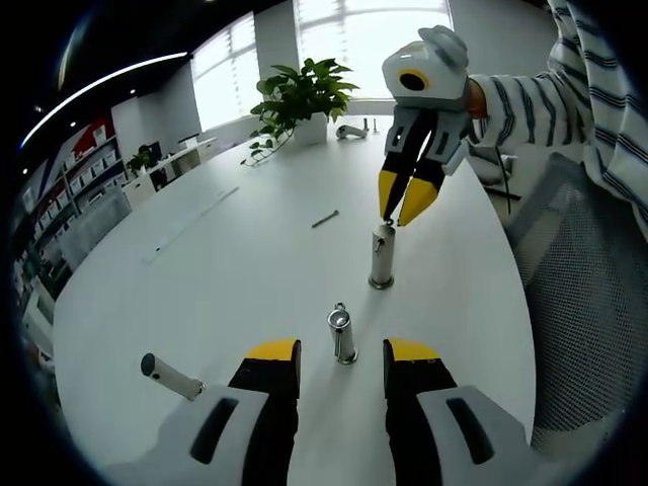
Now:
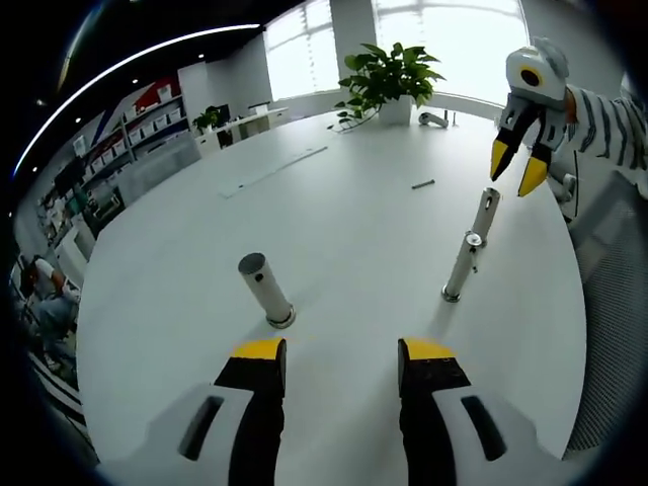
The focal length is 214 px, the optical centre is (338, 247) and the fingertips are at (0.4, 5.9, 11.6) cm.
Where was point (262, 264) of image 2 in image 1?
[154, 365]
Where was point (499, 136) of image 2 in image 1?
[386, 163]
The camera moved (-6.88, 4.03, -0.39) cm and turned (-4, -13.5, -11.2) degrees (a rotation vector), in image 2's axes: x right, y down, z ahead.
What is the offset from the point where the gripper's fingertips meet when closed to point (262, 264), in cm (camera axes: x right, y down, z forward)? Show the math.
Same point in image 1: (154, 365)
Lens distortion: too large to triangulate
Depth ≈ 12.6 cm
Right of the camera ≈ -4.7 cm
Down from the camera ≈ 1.1 cm
Offset = (right, down, depth) − fingertips = (-4.7, 1.1, 12.6) − (0.4, 5.9, 11.6) = (-5.1, -4.8, 1.0) cm
Would closing now pinch that exact spot? no
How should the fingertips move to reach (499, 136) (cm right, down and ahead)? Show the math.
Same point in image 1: (386, 163)
Lens distortion: too large to triangulate
Depth ≈ 17.1 cm
Right of the camera ≈ 18.7 cm
Down from the camera ≈ -12.9 cm
Offset = (right, down, depth) − fingertips = (18.7, -12.9, 17.1) − (0.4, 5.9, 11.6) = (18.3, -18.8, 5.5) cm
Would closing now pinch that exact spot? no
